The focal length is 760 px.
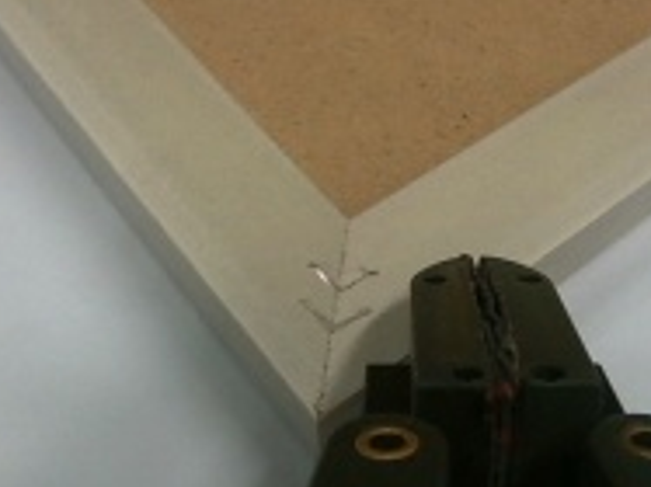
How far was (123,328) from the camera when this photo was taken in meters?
0.160

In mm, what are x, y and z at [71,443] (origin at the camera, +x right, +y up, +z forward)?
(-48, -39, 148)

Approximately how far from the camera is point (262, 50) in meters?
0.193

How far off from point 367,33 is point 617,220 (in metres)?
0.082

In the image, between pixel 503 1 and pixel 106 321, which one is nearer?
pixel 106 321

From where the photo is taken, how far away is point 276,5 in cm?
20.3

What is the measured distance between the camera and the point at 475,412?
0.077 metres

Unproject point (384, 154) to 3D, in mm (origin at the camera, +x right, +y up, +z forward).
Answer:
(14, 20, 173)

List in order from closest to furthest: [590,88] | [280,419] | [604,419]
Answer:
[604,419]
[280,419]
[590,88]

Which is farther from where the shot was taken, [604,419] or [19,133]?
[19,133]

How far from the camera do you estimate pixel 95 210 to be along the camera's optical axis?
17.8 centimetres

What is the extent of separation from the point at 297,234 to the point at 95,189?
2.51 inches

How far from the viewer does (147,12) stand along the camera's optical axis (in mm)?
185

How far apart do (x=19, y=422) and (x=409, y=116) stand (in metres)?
0.107

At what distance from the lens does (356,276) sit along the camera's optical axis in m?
0.133

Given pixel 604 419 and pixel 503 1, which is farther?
pixel 503 1

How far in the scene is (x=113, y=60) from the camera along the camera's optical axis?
0.172m

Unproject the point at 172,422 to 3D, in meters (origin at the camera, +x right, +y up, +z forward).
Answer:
(-0.028, -0.034, 0.143)

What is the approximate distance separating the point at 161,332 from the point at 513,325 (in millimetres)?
91

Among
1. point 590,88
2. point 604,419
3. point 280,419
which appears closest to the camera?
point 604,419

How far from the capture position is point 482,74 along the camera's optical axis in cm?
18.9

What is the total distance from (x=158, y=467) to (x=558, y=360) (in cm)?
8.3

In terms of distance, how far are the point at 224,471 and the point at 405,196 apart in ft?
0.208
